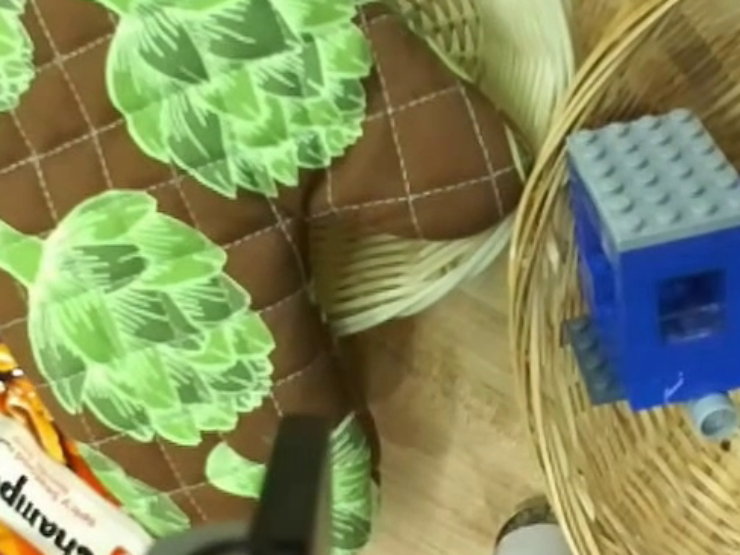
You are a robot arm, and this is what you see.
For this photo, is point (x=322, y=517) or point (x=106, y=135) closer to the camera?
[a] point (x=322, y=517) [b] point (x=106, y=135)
a
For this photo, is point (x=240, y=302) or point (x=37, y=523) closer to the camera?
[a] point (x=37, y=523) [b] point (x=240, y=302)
b
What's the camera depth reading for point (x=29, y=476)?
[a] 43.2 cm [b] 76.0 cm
a
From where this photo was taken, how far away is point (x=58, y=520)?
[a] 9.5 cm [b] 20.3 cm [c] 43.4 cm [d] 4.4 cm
c
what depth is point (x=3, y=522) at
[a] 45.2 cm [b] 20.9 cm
a
